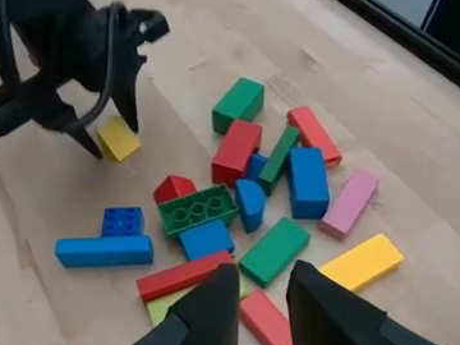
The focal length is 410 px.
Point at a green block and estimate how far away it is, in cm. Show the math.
Location: (239, 106)
Edge pixels: (218, 131), (258, 83)
Size in the image = sqrt((258 - 218)^2 + (131 - 83)^2) = 62 px
Actual size: about 6.8 cm
Depth = focal length * actual size / size in the image = 410 * 6.8 / 62 = 45.0 cm
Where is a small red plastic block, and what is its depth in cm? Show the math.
Location: (176, 185)
Edge pixels: (153, 193), (191, 180)
Size in the image = sqrt((191 - 153)^2 + (193 - 180)^2) = 40 px
Actual size: about 3.7 cm
Depth = focal length * actual size / size in the image = 410 * 3.7 / 40 = 37.9 cm
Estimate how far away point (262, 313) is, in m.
0.312
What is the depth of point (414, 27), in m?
0.520
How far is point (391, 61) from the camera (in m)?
0.508
